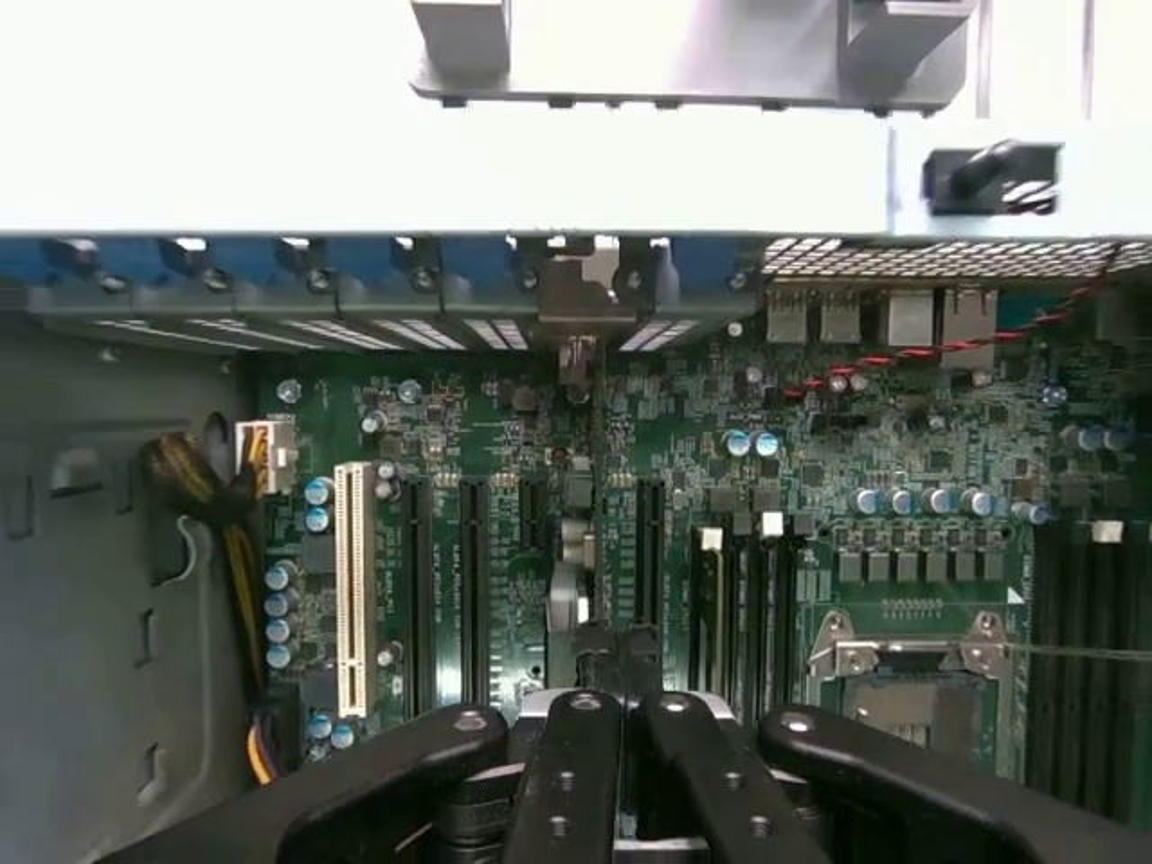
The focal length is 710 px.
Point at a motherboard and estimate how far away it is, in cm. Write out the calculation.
Position in the image: (818, 517)
Opposite edges: (266, 530), (1042, 557)
Apparent size = √((1042 − 266)² + (557 − 530)²) = 776 px
Real size ≈ 27.6 cm
Depth = focal length × real size / apparent size = 710 × 27.6 / 776 = 25.3 cm
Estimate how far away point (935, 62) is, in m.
0.259
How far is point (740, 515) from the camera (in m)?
0.236
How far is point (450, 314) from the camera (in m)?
0.143
